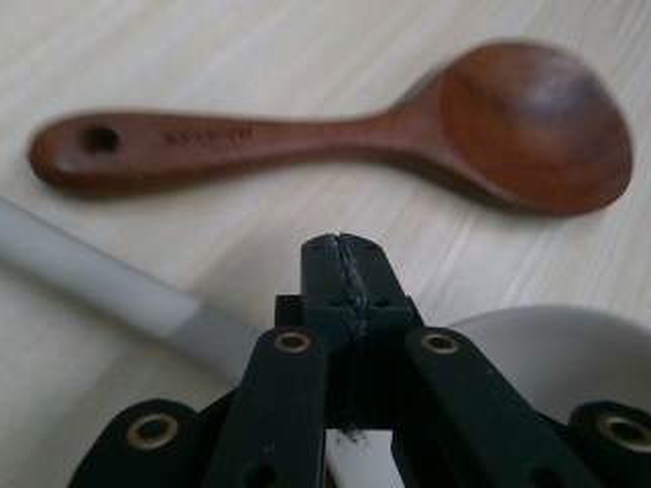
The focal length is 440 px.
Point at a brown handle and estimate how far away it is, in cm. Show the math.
Location: (106, 153)
Edge pixels: (29, 154), (336, 154)
Apparent size = 336 - 29 = 307 px
Physical size: about 8.4 cm
Depth = focal length * physical size / apparent size = 440 * 8.4 / 307 = 12.0 cm
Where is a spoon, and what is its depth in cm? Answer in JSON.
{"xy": [509, 131], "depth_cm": 16.6}
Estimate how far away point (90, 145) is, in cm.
11.3
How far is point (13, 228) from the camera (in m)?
0.098
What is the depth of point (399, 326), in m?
0.079
